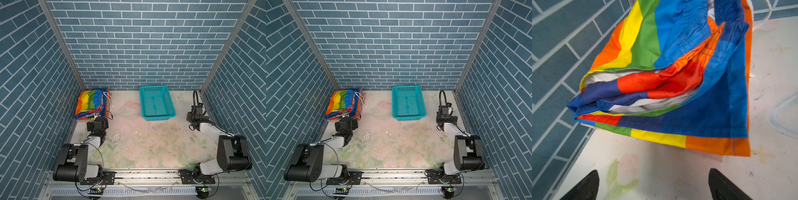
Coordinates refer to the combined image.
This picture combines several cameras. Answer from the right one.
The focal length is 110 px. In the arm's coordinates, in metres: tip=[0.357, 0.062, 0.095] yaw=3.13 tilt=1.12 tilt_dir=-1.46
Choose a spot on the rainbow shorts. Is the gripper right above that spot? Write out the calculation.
Rainbow shorts: pixel (670, 86)
Where the gripper would land: (666, 183)
Error right in the picture ≈ 0.024 m
Error up in the picture ≈ 0.077 m
Picture right, in the arm's axes = (cos(yaw), sin(yaw)) = (cos(3.13), sin(3.13)) = (-1.000, 0.012)
Picture up, in the arm's axes = (-sin(yaw), cos(yaw)) = (-0.012, -1.000)
Move = error right × picture right + error up × picture up = 0.024 × (-1.000, 0.012) + 0.077 × (-0.012, -1.000) = (-0.025, -0.077) m
Target = tip + move = (0.357, 0.062) + (-0.025, -0.077) = (0.332, -0.015) m
Length of the move = √((-0.025)² + (-0.077)²) = 0.081 m
Lined up (within 0.02 m)? 0.081 ≥ 0.02, so no
